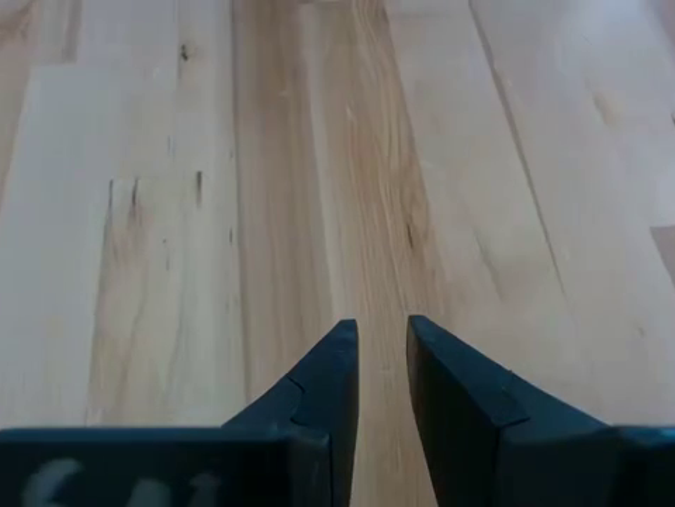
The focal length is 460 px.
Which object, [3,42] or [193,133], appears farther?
[3,42]

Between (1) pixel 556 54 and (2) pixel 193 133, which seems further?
(1) pixel 556 54

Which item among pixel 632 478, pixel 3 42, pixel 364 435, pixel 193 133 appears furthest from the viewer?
pixel 3 42

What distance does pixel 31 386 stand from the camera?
15.6cm

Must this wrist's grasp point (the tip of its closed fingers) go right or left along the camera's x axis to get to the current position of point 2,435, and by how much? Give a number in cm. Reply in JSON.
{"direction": "left", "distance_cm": 3.7}

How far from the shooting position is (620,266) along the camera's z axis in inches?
7.00

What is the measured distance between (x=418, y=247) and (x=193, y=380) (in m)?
0.10

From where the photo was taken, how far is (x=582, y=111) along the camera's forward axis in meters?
0.21

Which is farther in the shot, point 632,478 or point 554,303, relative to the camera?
point 554,303

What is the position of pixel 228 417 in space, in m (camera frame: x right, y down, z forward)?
(-0.037, 0.055, 0.153)

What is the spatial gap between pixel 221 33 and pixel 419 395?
0.693 ft

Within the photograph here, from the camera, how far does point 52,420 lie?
151 millimetres

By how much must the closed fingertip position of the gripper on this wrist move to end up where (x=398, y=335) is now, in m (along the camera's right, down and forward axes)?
(0.012, 0.009, 0.056)

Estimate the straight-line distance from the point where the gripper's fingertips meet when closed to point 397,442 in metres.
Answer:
0.06

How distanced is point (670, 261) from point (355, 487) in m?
0.15

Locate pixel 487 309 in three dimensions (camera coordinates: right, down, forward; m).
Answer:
(0.056, 0.021, 0.170)

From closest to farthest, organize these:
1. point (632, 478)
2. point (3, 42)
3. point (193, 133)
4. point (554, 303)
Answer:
point (632, 478)
point (554, 303)
point (193, 133)
point (3, 42)

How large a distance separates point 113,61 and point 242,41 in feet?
0.21

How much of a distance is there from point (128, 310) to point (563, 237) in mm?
172

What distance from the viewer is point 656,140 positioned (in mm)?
205

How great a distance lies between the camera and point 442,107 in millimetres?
212

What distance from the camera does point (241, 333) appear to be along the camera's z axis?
165mm

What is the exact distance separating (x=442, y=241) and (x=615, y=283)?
6.8 cm

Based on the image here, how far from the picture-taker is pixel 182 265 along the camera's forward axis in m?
0.18

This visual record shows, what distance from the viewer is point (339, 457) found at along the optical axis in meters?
0.06

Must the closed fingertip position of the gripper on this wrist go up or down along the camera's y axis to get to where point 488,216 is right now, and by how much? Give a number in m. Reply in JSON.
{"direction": "up", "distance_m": 0.036}

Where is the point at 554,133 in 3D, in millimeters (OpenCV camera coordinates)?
(98, -54, 206)
